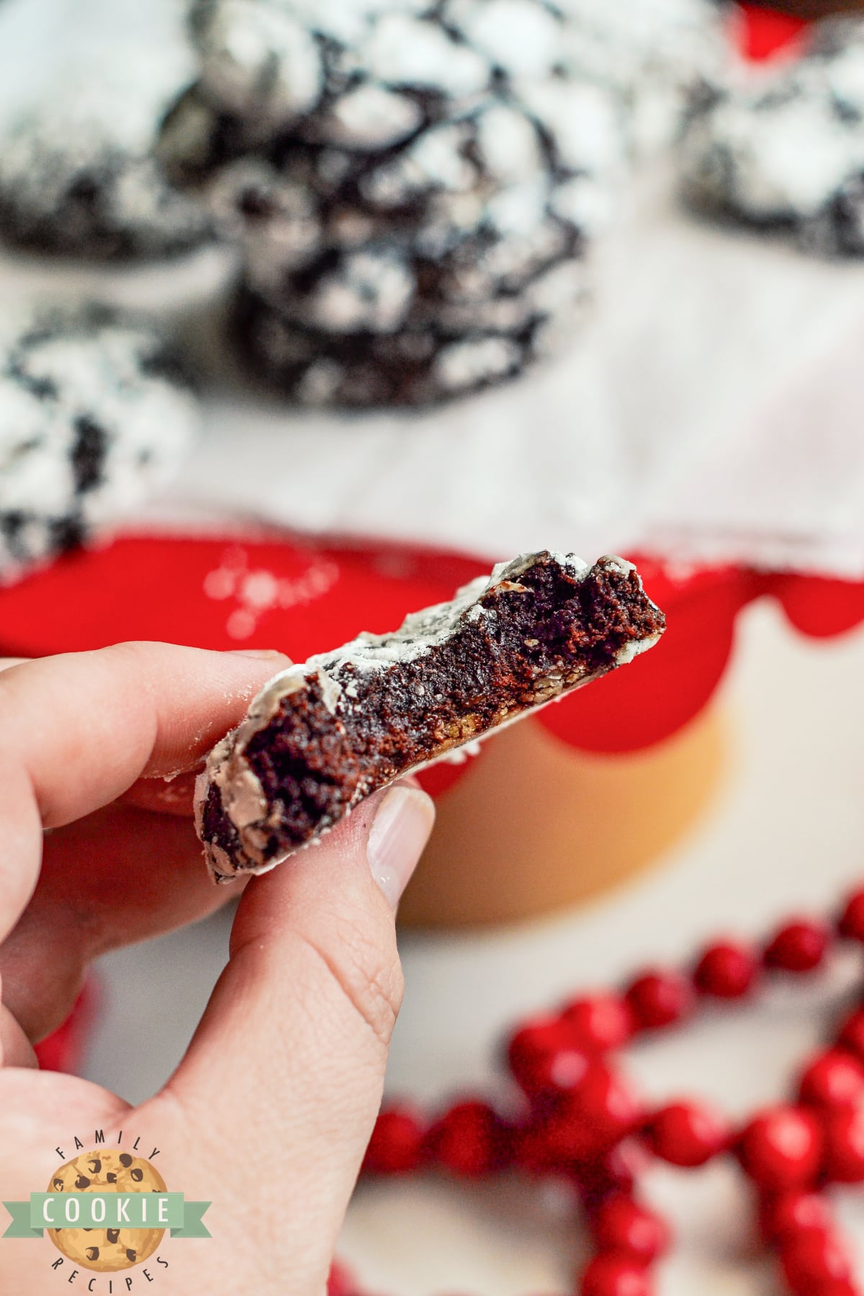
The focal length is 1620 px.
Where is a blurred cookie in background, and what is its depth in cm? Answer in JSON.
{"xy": [385, 358], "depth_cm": 28.4}
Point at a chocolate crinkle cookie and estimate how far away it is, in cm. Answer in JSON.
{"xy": [413, 699], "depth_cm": 16.9}
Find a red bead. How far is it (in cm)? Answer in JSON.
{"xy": [591, 1116], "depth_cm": 25.9}
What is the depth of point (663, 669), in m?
0.26
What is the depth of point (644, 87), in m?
0.34
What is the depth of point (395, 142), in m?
0.25
